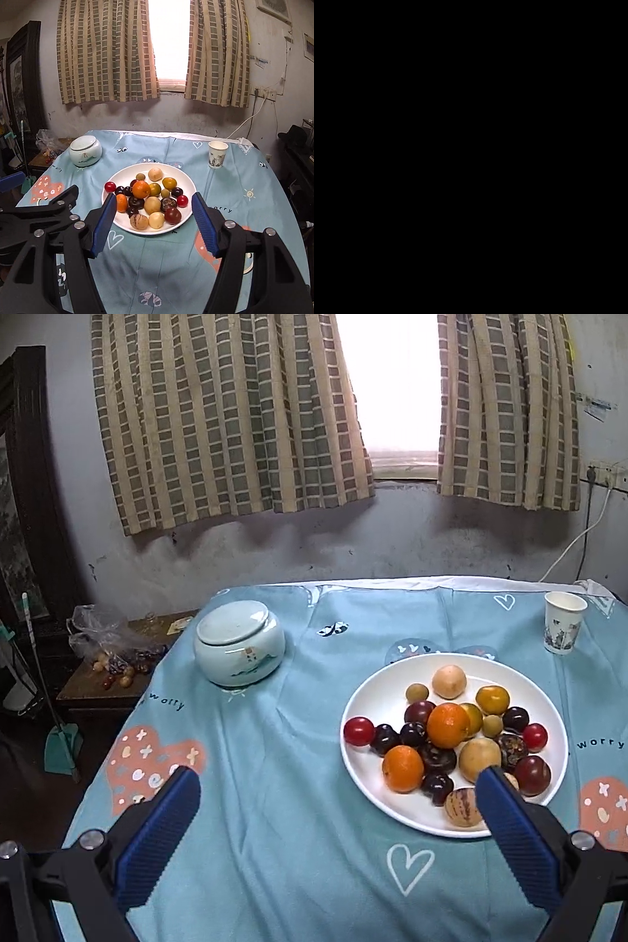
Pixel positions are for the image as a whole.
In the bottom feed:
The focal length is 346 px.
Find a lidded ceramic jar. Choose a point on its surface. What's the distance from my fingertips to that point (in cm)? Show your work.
Where the fingertips would meet: pixel (336, 759), depth ≈ 13.1 cm
Lidded ceramic jar: pixel (241, 644), depth ≈ 44.4 cm
Forward = object depth - fingertip depth = 44.4 - 13.1 = 31.3 cm
Right of the fingertips ≈ -12.7 cm
Down from the fingertips ≈ -6.8 cm
Total distance = √(forward² + right² + down²) = √(31.3² + (-12.7)² + (-6.8)²) = 34.5 cm
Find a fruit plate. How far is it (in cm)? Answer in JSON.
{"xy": [366, 757], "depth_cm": 35.9}
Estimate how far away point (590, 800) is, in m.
0.28
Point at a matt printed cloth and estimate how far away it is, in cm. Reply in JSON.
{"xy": [281, 819], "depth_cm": 31.9}
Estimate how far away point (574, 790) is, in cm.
29.3
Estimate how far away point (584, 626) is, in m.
0.50
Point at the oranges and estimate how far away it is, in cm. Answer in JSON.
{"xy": [448, 726], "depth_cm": 31.6}
